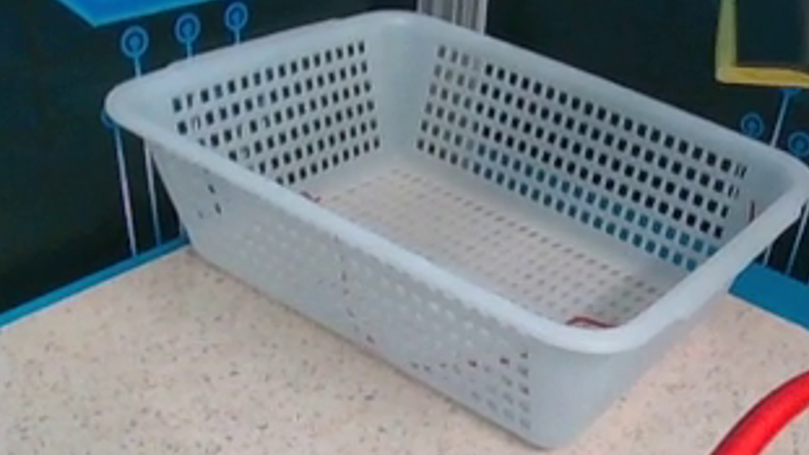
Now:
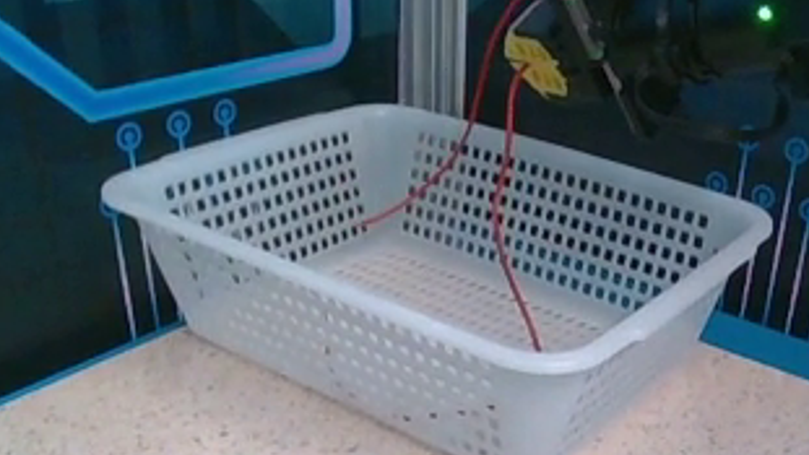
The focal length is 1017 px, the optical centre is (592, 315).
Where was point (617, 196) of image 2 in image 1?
[651, 135]
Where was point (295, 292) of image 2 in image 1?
[317, 235]
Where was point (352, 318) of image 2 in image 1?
[379, 268]
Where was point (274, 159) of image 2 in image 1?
[287, 70]
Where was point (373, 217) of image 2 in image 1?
[386, 132]
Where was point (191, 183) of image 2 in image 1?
[199, 95]
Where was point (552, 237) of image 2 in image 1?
[577, 172]
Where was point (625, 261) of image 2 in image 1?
[653, 204]
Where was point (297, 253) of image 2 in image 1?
[308, 171]
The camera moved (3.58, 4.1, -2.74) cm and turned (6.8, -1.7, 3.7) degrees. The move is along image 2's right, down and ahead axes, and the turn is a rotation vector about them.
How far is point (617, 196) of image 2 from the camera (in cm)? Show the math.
Match in image 1: (651, 135)
Lens distortion: small
With the camera's turn undone = (651, 135) rotated by (-6.8, 1.7, -3.7) degrees = (673, 253)
Parallax in y = 253 − 196 = 57 px
Pixels from centre = 253 − 315 = -62 px
Depth = (focal length × move down − pixels from centre × move ahead) ÷ parallax = (1017 × 4.1 − (-62) × (-2.74)) ÷ 57 = (4169.7 − 169.88) ÷ 57 = 3999.82 ÷ 57 = 70.2 cm
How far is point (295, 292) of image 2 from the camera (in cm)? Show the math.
Match in image 1: (317, 235)
Lens distortion: small
With the camera's turn undone = (317, 235) rotated by (-6.8, 1.7, -3.7) degrees = (349, 373)
Parallax in y = 373 − 292 = 81 px
Pixels from centre = 373 − 315 = 58 px
Depth = (focal length × move down − pixels from centre × move ahead) ÷ parallax = (1017 × 4.1 − 58 × (-2.74)) ÷ 81 = (4169.7 − (-158.92)) ÷ 81 = 4328.62 ÷ 81 = 53.4 cm
